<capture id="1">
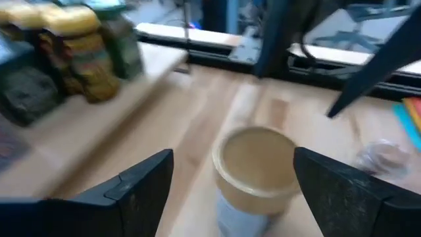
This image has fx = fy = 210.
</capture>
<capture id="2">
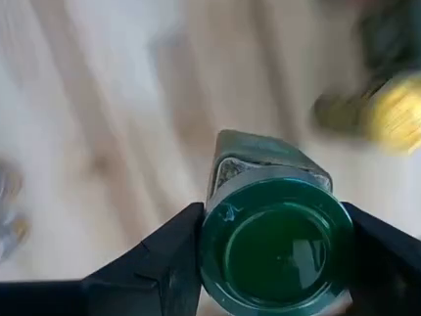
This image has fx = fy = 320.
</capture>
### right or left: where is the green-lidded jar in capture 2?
right

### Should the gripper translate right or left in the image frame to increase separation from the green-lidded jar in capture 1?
right

